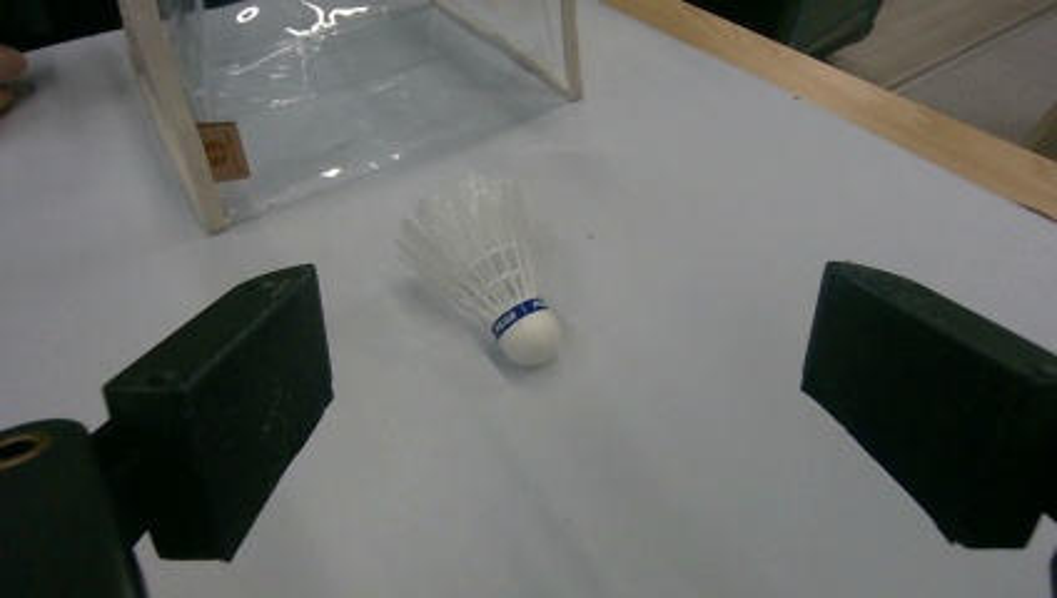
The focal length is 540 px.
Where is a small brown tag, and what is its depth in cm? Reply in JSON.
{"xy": [223, 143], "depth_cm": 26.8}
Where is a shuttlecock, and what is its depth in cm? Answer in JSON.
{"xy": [459, 242], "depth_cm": 22.8}
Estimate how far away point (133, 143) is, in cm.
34.9
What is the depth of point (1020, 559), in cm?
18.3
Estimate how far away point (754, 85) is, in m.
0.381
